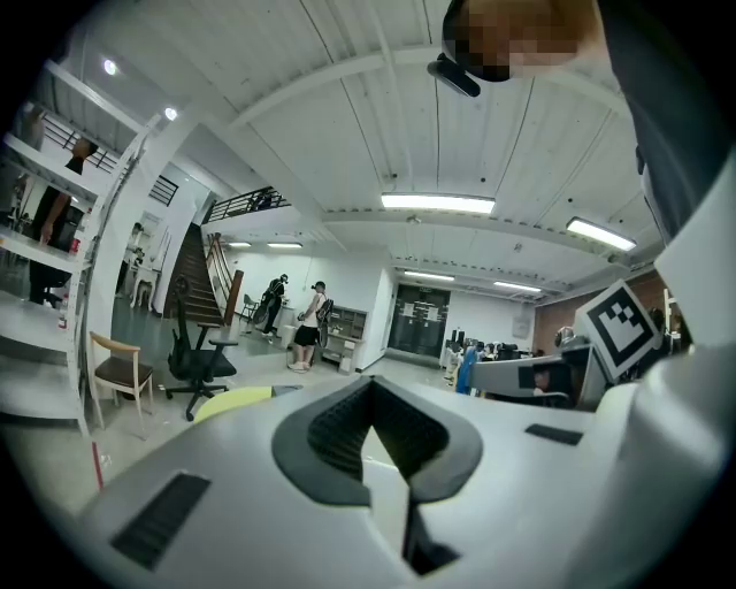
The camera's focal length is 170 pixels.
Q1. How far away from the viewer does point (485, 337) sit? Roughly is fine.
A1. 4.5m

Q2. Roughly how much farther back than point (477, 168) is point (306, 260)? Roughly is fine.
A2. 2.8m

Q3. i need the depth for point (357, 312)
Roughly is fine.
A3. 3.5m

